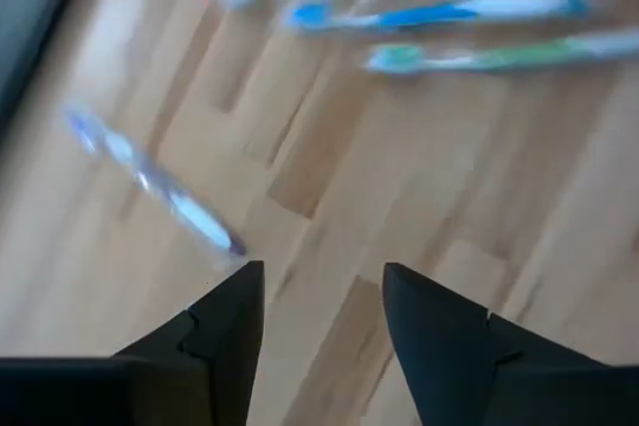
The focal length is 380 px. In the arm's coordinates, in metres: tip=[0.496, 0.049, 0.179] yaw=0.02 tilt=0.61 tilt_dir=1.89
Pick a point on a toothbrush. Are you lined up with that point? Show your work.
Toothbrush: pixel (598, 46)
Where the gripper would land, going straight down: (349, 297)
Error right in the picture ~ 0.156 m
Error up in the picture ~ 0.144 m
Picture right, in the arm's axes = (cos(yaw), sin(yaw)) = (cos(0.02), sin(0.02)) = (1.000, 0.020)
Picture up, in the arm's axes = (-sin(yaw), cos(yaw)) = (-0.020, 1.000)
Move = error right * picture right + error up * picture up = 0.156 * (1.000, 0.020) + 0.144 * (-0.020, 1.000) = (0.153, 0.147) m
New position = tip + move = (0.496, 0.049) + (0.153, 0.147) = (0.649, 0.196) m
Length of the move = sqrt(0.153**2 + 0.147**2) = 0.212 m
Lined up (within 0.02 m)? 0.212 >= 0.02, so no
